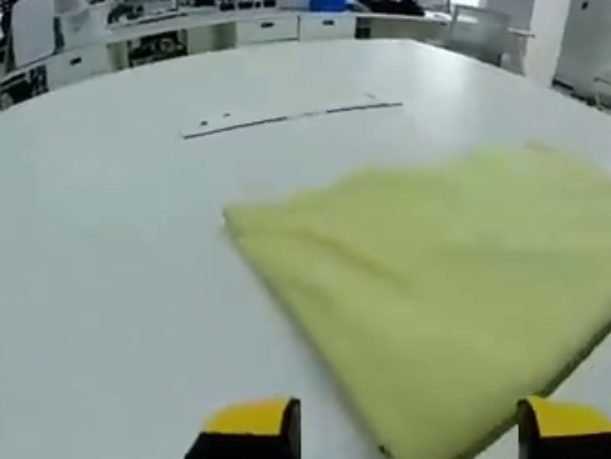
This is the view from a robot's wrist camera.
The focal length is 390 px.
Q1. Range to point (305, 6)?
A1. It's 246.3 cm away.

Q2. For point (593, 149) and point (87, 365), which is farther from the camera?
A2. I think point (593, 149).

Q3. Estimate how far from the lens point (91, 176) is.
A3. I'd say 35.4 cm.

